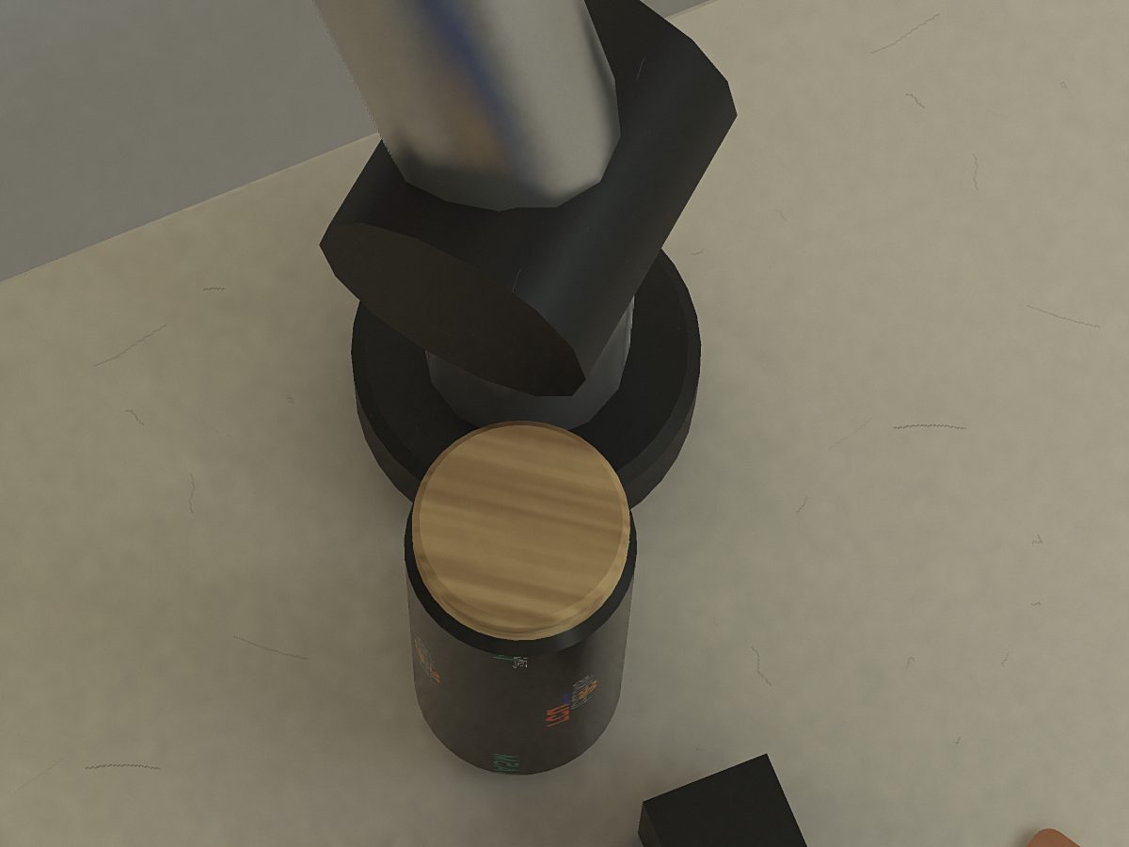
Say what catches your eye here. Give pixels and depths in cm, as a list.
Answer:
- jar (519,596): 92.6 cm

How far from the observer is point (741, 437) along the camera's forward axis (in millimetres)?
1100

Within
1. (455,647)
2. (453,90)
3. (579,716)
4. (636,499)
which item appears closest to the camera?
(453,90)

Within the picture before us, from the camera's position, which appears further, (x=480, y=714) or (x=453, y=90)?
(x=480, y=714)

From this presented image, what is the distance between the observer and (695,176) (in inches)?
37.60

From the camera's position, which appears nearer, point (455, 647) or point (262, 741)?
point (455, 647)

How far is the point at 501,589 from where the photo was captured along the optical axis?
0.926m

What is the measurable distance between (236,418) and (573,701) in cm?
16.4

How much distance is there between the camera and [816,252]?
1.121m

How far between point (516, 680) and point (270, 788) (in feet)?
0.419

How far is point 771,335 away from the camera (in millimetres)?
1111

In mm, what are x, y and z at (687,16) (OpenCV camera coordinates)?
(39, -128, 1147)

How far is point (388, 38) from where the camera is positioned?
846mm

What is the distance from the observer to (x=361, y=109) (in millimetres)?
1457

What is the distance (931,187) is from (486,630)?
0.269m

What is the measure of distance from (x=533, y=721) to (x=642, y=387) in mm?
118

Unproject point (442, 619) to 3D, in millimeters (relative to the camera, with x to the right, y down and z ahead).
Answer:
(-32, 51, 943)

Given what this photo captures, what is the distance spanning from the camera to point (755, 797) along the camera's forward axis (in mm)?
1023
